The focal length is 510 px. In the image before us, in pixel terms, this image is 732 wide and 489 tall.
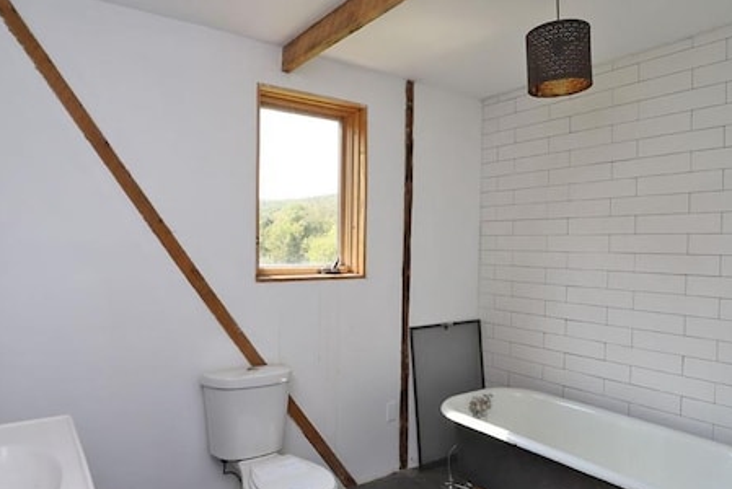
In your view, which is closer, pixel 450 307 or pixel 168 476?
pixel 168 476

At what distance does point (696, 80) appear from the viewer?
2632 mm

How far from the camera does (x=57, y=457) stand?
1.32 m

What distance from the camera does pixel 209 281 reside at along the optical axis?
2454 millimetres

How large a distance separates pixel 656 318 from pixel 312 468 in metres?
1.90

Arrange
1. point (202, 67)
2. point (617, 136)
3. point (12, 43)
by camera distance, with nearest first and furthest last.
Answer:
1. point (12, 43)
2. point (202, 67)
3. point (617, 136)

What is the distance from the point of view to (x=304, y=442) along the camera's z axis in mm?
2776

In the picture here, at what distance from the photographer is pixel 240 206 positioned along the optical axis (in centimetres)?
255

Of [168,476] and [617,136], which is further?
[617,136]

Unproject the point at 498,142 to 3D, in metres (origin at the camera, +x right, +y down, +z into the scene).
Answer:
(0.88, -0.68, 3.55)

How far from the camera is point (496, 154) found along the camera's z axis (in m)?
3.56

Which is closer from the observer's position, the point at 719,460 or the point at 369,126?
the point at 719,460

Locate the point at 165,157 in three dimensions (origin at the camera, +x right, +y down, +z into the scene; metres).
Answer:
(-0.92, -0.40, 2.33)

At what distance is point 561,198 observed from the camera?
3.18m

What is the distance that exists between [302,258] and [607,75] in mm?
1963

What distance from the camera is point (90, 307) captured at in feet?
6.97

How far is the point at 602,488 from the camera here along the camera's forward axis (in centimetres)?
209

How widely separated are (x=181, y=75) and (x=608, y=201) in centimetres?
234

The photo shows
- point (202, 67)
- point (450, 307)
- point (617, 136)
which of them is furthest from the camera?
point (450, 307)

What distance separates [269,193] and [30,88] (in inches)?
46.2

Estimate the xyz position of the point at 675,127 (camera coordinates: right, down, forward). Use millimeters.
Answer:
(1536, -574, 2700)

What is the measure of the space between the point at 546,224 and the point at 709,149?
907 millimetres

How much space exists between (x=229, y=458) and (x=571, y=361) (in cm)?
203
